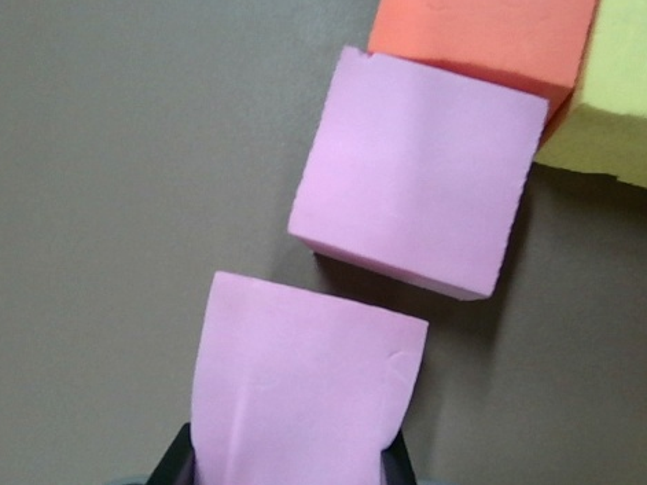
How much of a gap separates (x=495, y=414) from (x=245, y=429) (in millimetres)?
106

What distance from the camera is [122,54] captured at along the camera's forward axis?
237mm

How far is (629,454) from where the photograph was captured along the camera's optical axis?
7.46 inches

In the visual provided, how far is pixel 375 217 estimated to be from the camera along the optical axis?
0.155m

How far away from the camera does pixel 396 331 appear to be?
13.9cm

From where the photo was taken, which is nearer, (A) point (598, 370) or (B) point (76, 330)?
(A) point (598, 370)

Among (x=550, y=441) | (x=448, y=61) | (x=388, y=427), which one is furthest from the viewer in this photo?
(x=550, y=441)

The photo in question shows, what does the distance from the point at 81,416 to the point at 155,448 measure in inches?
1.40

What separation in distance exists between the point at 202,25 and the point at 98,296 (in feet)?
0.409

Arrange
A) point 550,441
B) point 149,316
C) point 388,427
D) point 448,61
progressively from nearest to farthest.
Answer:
1. point 388,427
2. point 448,61
3. point 550,441
4. point 149,316

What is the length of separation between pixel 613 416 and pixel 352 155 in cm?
13.7

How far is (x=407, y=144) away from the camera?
6.16 inches

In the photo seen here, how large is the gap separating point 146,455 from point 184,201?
0.350ft

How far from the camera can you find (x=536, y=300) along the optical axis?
0.658ft

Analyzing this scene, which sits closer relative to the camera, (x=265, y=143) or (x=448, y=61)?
(x=448, y=61)

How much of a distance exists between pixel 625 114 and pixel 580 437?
11.6 cm

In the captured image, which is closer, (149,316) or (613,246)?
(613,246)

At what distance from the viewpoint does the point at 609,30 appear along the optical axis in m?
0.153

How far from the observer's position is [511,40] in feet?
0.511

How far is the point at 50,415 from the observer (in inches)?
8.76

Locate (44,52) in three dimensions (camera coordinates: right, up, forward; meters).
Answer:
(-0.126, 0.085, 0.243)

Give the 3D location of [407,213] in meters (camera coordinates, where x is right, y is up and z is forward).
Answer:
(0.024, 0.008, 0.154)

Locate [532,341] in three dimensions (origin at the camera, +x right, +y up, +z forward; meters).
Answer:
(0.079, -0.037, 0.199)
